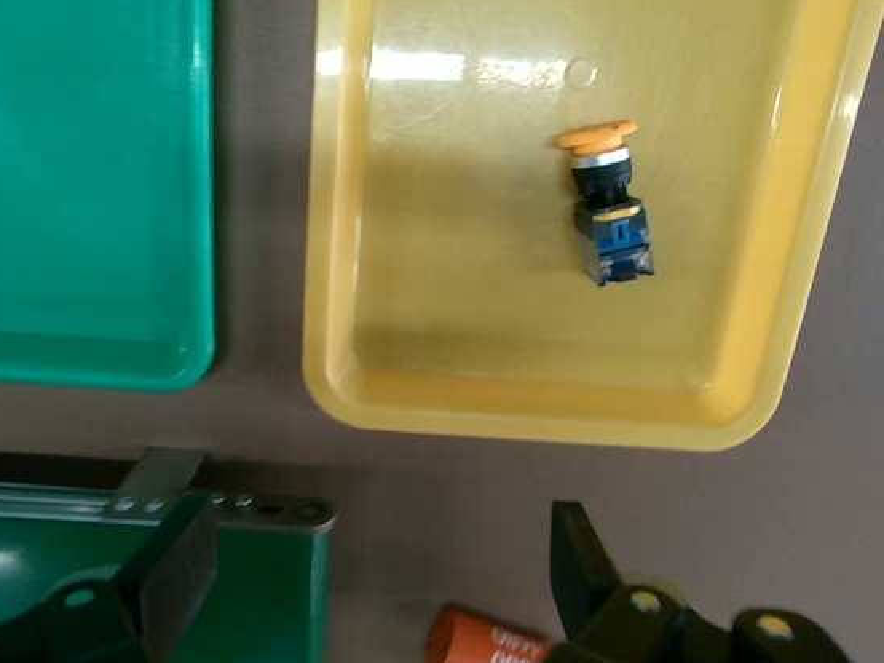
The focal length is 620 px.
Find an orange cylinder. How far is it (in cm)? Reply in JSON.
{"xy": [468, 644], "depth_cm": 37.7}
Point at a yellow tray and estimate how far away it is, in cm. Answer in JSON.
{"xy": [482, 32], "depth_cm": 31.1}
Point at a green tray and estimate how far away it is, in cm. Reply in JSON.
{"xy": [64, 19], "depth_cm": 30.3}
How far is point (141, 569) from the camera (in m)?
0.118
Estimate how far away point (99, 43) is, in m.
0.306
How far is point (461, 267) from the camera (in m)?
0.345
